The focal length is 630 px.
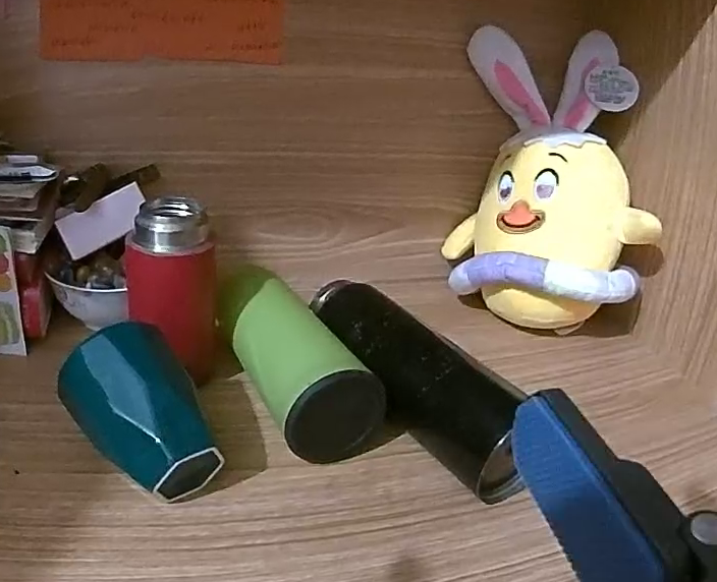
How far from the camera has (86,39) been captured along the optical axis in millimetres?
455

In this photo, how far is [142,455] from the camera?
1.000ft

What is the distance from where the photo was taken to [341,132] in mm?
565

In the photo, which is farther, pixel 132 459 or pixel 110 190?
pixel 110 190

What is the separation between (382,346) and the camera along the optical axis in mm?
412

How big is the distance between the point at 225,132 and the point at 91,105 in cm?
12.2

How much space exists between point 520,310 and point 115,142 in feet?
1.259

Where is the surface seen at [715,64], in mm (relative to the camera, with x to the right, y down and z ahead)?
(308, -175, 437)

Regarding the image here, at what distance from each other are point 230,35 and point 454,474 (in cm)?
39.2

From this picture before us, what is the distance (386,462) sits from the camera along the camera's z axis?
1.268ft

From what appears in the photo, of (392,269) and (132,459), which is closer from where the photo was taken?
(132,459)

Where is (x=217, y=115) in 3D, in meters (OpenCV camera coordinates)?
(-0.122, -0.154, 0.522)

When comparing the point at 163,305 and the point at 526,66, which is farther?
the point at 526,66

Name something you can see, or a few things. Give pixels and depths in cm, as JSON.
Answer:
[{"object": "green cup", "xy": [307, 379], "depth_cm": 35.5}, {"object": "yellow plush chick", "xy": [551, 241], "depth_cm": 50.8}, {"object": "red flask", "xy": [169, 287], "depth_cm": 38.6}, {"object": "black cup", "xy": [424, 389], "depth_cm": 37.5}, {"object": "dark teal faceted cup", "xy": [139, 409], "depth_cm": 31.1}]

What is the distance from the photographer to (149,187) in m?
0.527

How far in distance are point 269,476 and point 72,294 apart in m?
0.214

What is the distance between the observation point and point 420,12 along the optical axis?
53.8 centimetres

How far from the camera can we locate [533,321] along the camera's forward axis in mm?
543
